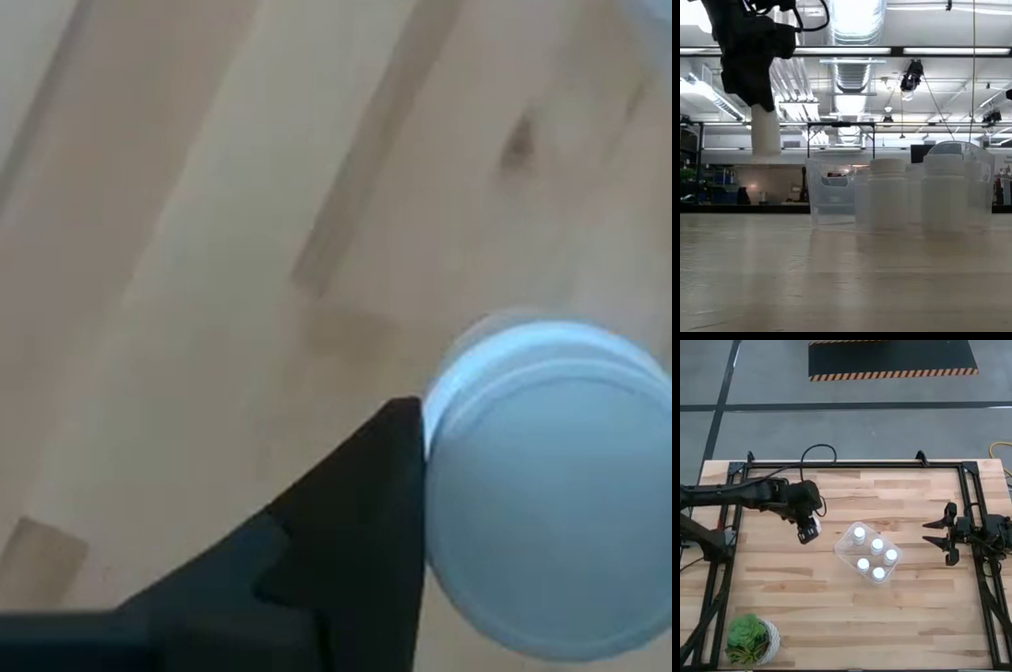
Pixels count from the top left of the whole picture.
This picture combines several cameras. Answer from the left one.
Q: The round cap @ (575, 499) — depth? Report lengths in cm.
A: 9.6 cm
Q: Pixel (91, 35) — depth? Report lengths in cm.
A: 27.8 cm
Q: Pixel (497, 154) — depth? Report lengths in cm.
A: 26.2 cm
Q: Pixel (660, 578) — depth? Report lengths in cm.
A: 9.5 cm
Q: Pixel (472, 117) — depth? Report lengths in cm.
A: 26.3 cm
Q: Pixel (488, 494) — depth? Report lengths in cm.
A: 9.8 cm
